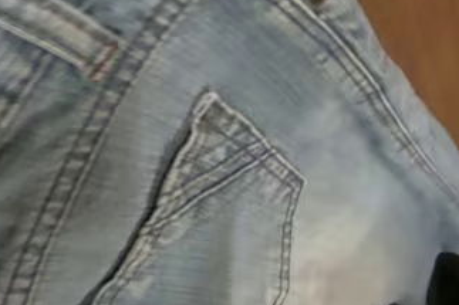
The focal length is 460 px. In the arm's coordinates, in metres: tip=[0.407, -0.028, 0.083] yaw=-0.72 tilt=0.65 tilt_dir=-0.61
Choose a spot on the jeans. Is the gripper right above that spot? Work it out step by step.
Jeans: pixel (84, 91)
Spot straight below the gripper: (52, 127)
Gap right in the picture: about 0.013 m
Gap up in the picture: about 0.010 m
Picture right, in the arm's axes = (cos(yaw), sin(yaw)) = (cos(-0.72), sin(-0.72)) = (0.752, -0.659)
Picture up, in the arm's axes = (-sin(yaw), cos(yaw)) = (0.659, 0.752)
Move = gap right * picture right + gap up * picture up = 0.013 * (0.752, -0.659) + 0.010 * (0.659, 0.752) = (0.016, -0.001) m
Goal = tip + move = (0.407, -0.028) + (0.016, -0.001) = (0.423, -0.029) m
Length of the move = sqrt(0.016^2 + (-0.001)^2) = 0.016 m
Lined up (within 0.02 m)? 0.016 < 0.02, so yes
